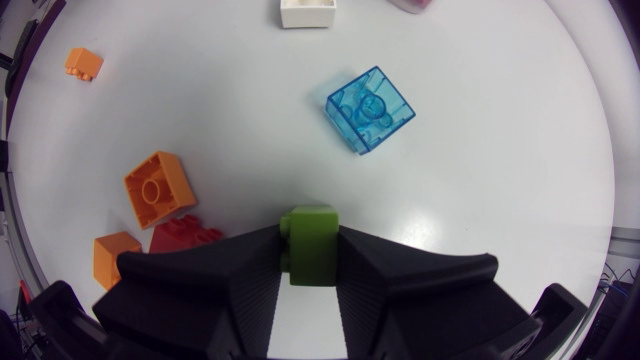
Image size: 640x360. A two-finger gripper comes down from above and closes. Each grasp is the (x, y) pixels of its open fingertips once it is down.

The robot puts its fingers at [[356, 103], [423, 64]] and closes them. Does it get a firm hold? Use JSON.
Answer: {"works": false, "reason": "finger_hits_object"}

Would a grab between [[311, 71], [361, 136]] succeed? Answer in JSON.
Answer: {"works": false, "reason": "finger_hits_object"}

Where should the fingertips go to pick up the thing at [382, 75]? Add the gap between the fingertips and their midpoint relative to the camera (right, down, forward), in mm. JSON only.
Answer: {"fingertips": [[323, 145], [400, 91]], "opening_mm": 55, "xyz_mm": [29, -28, 117]}

